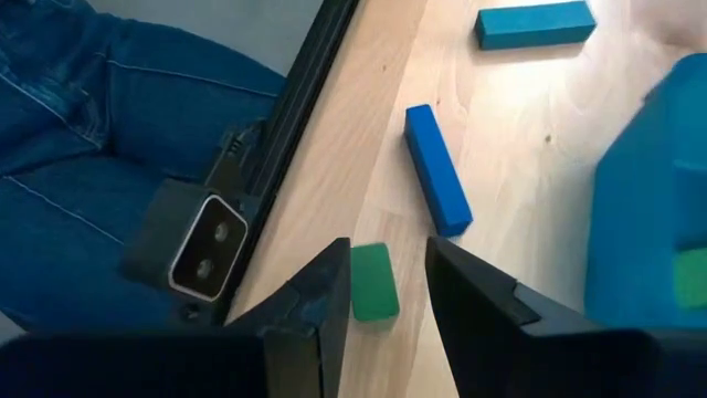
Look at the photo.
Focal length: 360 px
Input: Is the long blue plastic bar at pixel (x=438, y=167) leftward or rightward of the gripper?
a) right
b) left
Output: a
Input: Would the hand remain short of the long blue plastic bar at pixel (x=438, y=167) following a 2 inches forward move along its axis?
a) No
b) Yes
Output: b
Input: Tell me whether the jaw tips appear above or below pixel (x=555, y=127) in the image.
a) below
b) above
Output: a
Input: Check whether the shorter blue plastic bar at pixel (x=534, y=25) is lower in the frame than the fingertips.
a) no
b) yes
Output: a
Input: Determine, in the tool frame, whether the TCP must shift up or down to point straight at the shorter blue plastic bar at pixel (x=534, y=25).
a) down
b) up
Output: b
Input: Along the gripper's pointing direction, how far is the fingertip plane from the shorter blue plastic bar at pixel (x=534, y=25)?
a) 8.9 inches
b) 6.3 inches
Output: b
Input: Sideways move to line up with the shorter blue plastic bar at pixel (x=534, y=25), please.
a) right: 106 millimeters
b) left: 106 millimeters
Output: a
